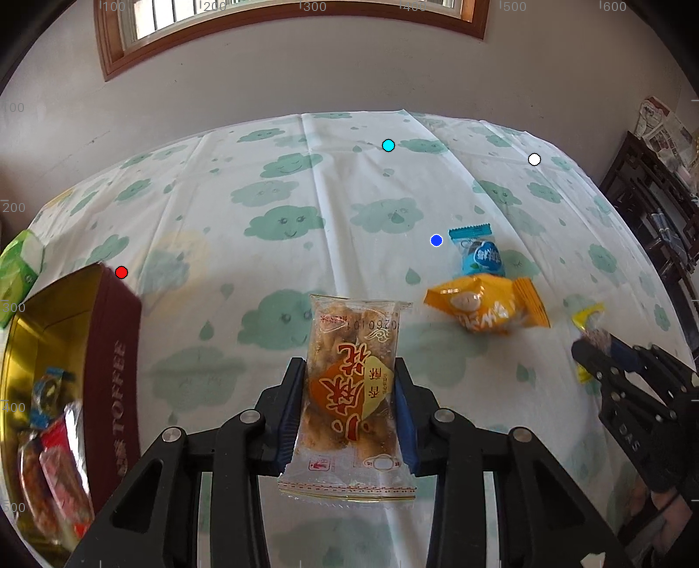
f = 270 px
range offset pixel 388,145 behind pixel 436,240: 93 millimeters
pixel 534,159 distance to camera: 340 millimeters
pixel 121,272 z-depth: 188 millimeters
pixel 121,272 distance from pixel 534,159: 604 millimeters
